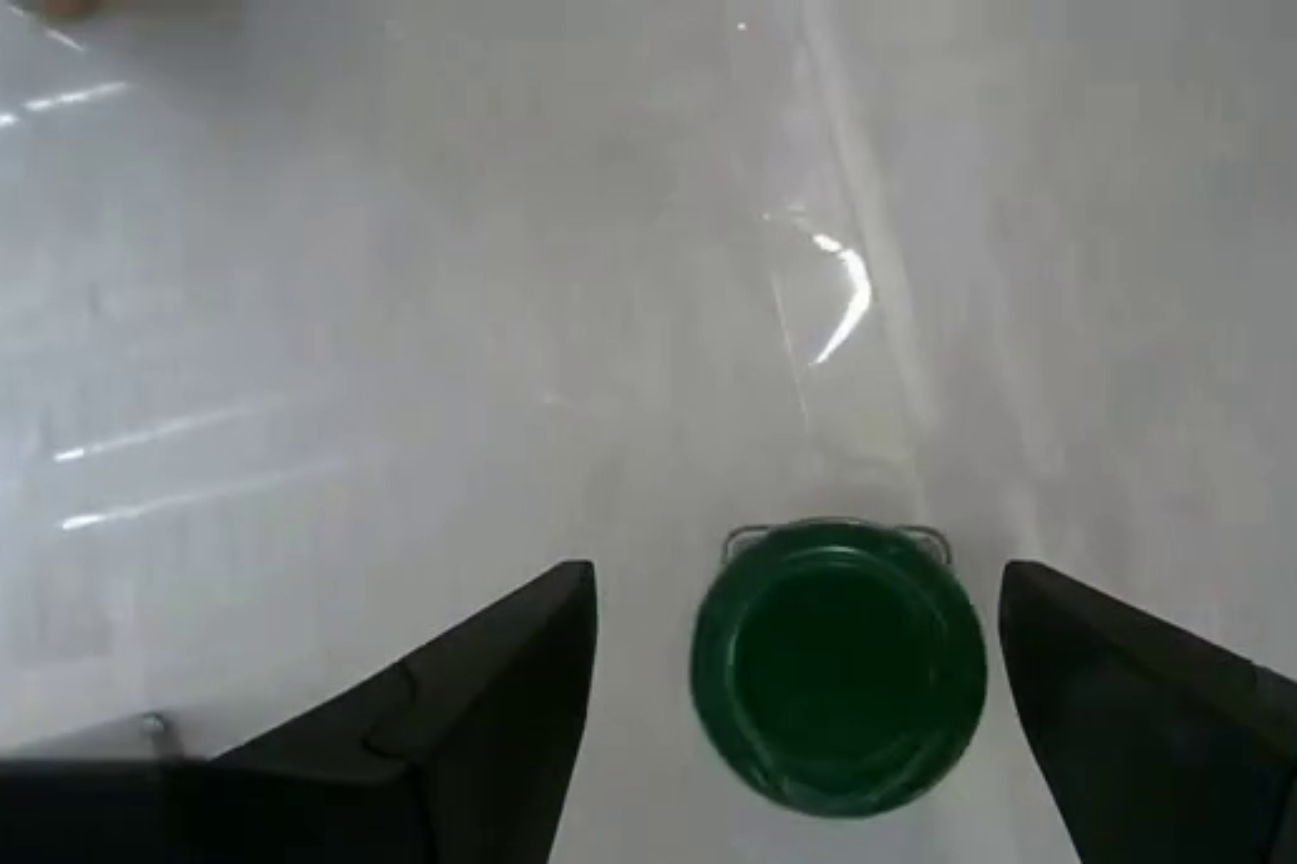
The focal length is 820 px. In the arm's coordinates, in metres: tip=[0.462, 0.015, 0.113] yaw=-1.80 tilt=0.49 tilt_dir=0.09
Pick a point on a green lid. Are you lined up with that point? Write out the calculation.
Green lid: pixel (837, 668)
Spot straight below the gripper: (812, 600)
Offset right in the image ≈ 0.003 m
Offset up in the image ≈ -0.010 m
Image right, in the arm's axes = (cos(yaw), sin(yaw)) = (cos(-1.80), sin(-1.80)) = (-0.227, -0.974)
Image up, in the arm's axes = (-sin(yaw), cos(yaw)) = (0.974, -0.227)
Move = offset right × image right + offset up × image up = 0.003 × (-0.227, -0.974) + (-0.010) × (0.974, -0.227) = (-0.010, -0.001) m
Target = tip + move = (0.462, 0.015) + (-0.010, -0.001) = (0.452, 0.014) m
Distance to move = √((-0.010)² + (-0.001)²) = 0.010 m
Lined up (within 0.02 m)? 0.010 < 0.02, so yes
